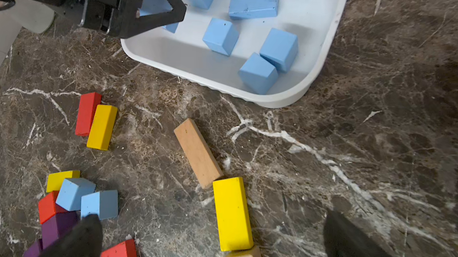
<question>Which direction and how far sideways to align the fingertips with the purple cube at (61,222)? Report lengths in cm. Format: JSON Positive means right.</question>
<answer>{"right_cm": -19.4}</answer>
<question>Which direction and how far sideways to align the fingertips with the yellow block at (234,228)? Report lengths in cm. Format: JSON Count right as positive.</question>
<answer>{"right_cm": 2.1}</answer>
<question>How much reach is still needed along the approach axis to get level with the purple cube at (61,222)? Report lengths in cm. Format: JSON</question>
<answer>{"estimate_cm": 12.8}</answer>
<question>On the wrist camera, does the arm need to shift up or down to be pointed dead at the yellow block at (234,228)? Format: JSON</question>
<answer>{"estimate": "down"}</answer>
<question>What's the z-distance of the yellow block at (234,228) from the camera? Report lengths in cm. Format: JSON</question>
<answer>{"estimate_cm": 22.0}</answer>
